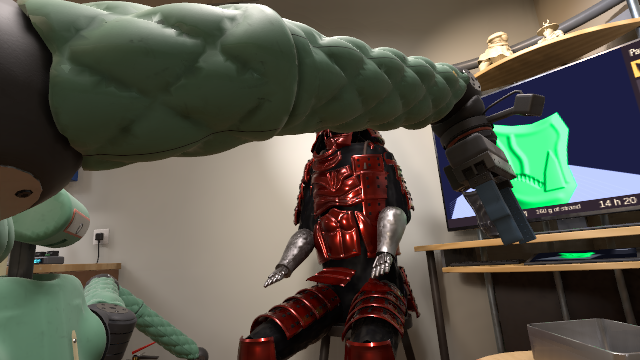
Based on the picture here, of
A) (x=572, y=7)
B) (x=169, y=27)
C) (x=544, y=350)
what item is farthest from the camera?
(x=572, y=7)

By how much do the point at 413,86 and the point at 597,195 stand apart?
56.14 inches

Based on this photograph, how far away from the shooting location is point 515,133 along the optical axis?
1583 millimetres

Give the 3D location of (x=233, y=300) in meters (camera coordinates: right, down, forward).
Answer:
(-0.463, 0.645, 1.845)

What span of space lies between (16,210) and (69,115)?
5.9 cm

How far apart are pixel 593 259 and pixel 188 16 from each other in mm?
1360

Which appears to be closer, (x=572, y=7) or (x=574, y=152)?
(x=574, y=152)

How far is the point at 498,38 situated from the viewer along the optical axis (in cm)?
178.7

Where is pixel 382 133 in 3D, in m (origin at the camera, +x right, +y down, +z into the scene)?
(0.373, -0.277, 2.054)

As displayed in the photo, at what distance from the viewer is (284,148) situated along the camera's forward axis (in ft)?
6.67

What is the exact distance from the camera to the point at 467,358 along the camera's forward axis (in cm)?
177.8

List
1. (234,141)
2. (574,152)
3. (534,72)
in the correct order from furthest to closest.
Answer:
(534,72), (574,152), (234,141)

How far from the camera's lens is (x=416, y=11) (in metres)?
2.24

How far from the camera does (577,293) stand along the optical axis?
1.61 meters

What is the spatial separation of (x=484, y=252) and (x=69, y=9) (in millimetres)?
1969

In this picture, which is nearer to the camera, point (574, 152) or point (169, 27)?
point (169, 27)

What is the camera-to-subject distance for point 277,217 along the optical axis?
6.376ft

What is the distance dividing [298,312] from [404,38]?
6.002 ft

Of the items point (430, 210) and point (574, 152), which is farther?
point (430, 210)

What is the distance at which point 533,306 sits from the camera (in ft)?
5.59

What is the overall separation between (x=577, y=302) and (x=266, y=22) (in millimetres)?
1981

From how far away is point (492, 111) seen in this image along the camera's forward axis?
1666 millimetres

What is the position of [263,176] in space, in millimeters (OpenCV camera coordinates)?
(-328, -20, 1997)
